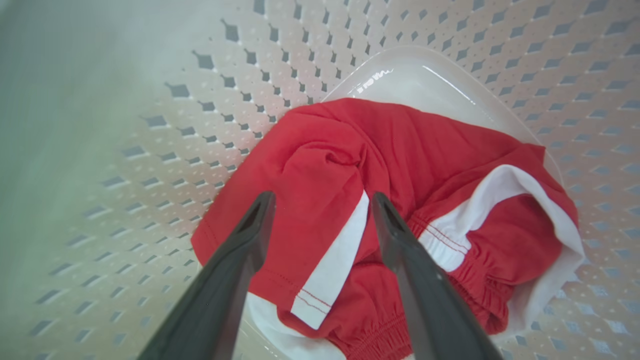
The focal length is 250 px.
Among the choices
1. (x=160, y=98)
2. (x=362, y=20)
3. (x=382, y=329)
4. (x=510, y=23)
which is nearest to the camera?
(x=160, y=98)

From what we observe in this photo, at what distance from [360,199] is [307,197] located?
3.2 cm

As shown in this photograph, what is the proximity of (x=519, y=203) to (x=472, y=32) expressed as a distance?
0.339 ft

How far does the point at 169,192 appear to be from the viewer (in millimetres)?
120

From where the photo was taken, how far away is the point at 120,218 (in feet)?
0.335

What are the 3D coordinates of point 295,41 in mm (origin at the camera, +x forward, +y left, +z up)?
(115, 12, 72)

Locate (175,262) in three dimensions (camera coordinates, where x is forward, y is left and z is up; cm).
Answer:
(15.8, 9.6, -4.7)

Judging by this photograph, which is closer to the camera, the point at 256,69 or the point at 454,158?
the point at 256,69

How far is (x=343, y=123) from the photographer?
0.143 m

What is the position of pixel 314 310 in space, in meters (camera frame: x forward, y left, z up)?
(0.156, 0.004, -0.077)

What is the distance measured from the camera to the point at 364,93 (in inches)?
7.04

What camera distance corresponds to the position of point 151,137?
3.58 inches

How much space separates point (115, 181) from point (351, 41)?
5.44 inches

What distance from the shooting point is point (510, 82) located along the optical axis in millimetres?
133

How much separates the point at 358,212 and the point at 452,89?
0.346 feet

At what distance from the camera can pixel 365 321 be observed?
15.9cm

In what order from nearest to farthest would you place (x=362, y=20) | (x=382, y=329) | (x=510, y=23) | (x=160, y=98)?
(x=160, y=98)
(x=510, y=23)
(x=362, y=20)
(x=382, y=329)

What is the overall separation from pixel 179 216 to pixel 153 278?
0.141 ft

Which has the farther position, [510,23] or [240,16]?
[510,23]

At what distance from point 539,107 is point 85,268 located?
0.240m

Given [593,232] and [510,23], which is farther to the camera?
[593,232]

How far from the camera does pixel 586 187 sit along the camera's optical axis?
5.33 inches

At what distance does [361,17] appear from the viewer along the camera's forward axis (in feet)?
0.421
